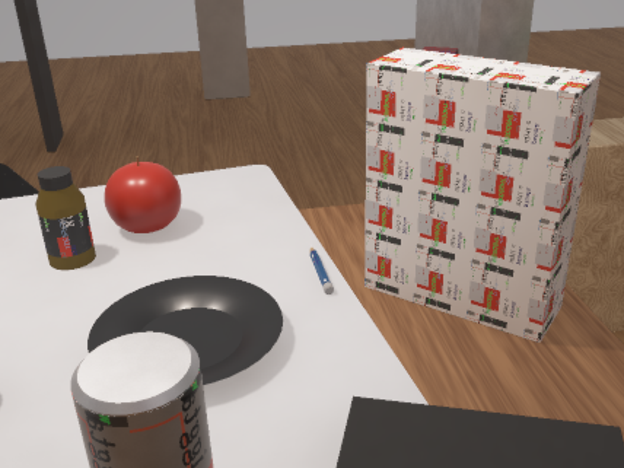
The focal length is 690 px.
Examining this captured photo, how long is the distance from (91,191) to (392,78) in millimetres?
470

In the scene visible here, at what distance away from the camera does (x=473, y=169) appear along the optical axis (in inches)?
21.08

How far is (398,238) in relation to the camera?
0.604 meters

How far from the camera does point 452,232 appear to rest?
0.570 m

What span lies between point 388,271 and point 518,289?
4.76 inches

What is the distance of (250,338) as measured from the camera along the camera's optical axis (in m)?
0.571

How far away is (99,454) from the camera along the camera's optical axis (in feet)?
1.168

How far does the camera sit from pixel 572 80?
0.492 meters

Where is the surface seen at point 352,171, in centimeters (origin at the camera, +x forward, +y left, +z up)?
(293.0, -17.3, 26.8)

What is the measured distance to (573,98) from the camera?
18.48 inches

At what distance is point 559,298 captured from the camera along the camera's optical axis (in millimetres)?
590

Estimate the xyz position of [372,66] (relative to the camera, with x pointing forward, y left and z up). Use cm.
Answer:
(54.9, -4.9, 13.4)

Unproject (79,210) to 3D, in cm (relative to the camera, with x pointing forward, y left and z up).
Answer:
(67.8, 22.5, 2.3)

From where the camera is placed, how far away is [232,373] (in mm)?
520
